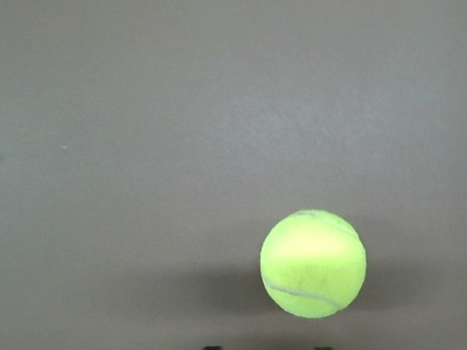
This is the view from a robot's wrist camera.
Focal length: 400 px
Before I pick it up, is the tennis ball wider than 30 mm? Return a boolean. True
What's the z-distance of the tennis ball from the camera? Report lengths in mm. 228
